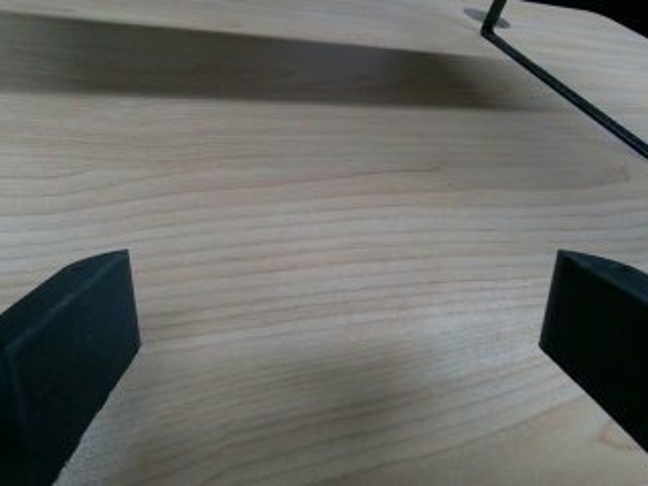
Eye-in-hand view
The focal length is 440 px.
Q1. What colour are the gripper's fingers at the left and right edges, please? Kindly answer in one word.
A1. Black

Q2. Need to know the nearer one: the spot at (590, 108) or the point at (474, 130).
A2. the point at (474, 130)

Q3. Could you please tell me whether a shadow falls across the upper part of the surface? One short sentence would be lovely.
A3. Yes, a dark shadow falls across the upper part of the surface.

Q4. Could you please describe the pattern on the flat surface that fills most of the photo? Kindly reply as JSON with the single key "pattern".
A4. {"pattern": "wood grain"}

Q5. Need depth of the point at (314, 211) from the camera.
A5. 0.228 m

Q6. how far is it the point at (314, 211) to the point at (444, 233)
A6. 0.072 m

